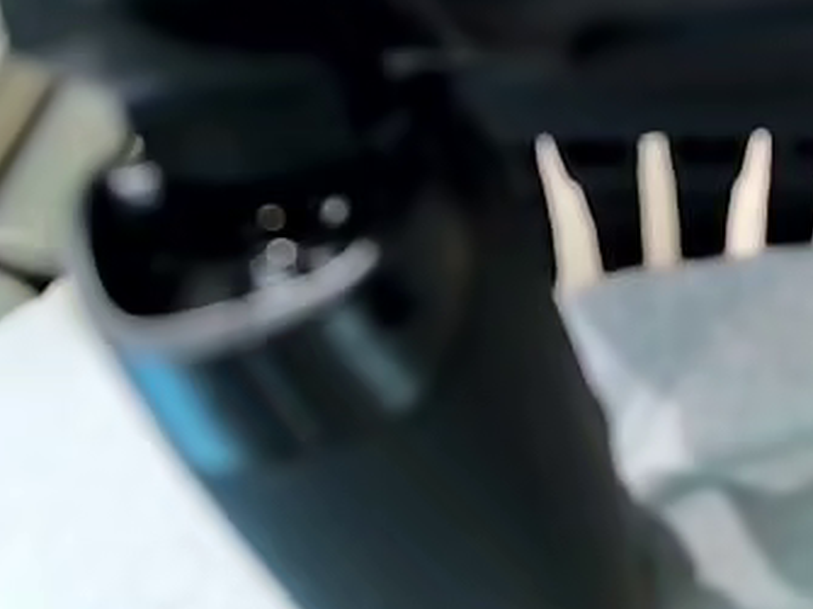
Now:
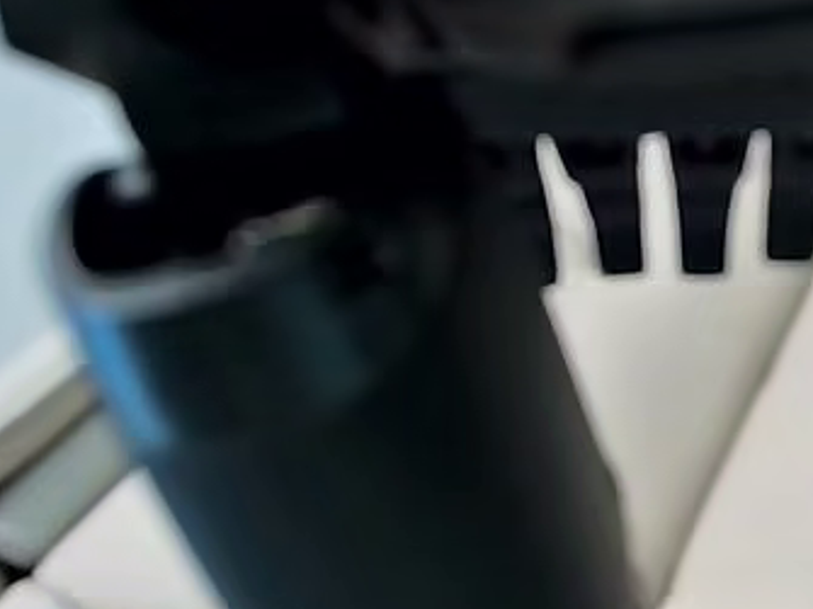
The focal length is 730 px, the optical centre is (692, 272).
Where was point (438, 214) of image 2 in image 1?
on the gripper
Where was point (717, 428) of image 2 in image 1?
out of view
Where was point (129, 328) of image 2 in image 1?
on the gripper
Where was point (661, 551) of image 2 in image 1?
hidden
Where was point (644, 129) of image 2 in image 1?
on the gripper
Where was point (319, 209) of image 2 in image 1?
on the gripper
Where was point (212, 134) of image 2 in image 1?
on the gripper
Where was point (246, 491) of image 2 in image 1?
on the gripper
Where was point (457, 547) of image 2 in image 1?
on the gripper
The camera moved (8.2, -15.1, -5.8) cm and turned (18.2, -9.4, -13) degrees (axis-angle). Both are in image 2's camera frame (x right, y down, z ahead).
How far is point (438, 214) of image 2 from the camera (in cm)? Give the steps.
Match in image 1: it moves with the camera, so can't triangulate
Estimated depth ≈ 6.1 cm
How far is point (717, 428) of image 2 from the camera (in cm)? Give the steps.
Match in image 1: out of view, so can't triangulate
Estimated depth ≈ 52.4 cm
